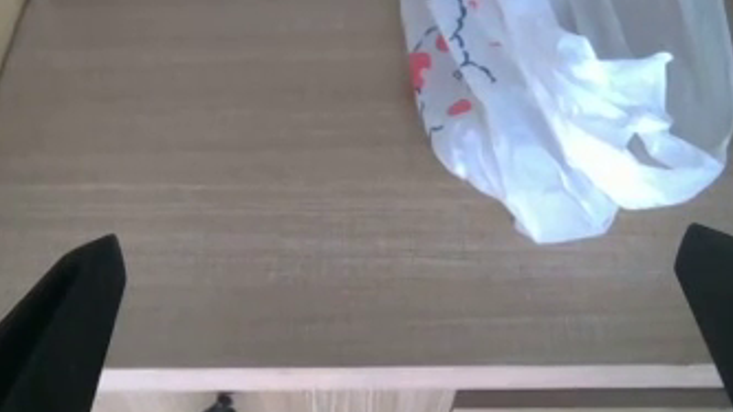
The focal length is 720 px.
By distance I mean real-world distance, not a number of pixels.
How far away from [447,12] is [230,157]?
0.166m

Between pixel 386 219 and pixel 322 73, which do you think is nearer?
pixel 386 219

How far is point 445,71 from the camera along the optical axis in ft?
1.561

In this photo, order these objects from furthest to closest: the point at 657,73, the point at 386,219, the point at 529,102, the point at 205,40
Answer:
1. the point at 205,40
2. the point at 386,219
3. the point at 529,102
4. the point at 657,73

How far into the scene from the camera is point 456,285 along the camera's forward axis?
421mm

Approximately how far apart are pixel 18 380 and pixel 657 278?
0.407 metres

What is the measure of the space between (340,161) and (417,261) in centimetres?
9.1

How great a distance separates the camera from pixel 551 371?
39.2 centimetres

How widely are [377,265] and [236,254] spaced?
8.4 centimetres

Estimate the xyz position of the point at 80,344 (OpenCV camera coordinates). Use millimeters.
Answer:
(-43, 21, 106)

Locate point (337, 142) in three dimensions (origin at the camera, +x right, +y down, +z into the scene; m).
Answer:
(-0.019, -0.041, 0.490)

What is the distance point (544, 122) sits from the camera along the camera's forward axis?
0.399 meters

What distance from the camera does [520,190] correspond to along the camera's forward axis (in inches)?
16.72

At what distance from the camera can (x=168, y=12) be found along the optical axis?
0.569m

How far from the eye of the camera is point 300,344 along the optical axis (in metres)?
0.392

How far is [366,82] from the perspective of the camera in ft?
1.730

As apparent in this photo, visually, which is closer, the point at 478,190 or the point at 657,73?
the point at 657,73

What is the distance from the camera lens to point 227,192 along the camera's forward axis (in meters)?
0.458

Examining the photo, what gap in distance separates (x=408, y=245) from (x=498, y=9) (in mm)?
141

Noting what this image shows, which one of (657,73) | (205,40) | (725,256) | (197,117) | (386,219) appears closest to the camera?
(725,256)

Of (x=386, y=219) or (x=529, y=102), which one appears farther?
(x=386, y=219)

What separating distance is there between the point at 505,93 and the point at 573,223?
0.278ft

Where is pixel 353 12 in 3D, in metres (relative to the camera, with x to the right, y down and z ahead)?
(-0.010, -0.147, 0.578)
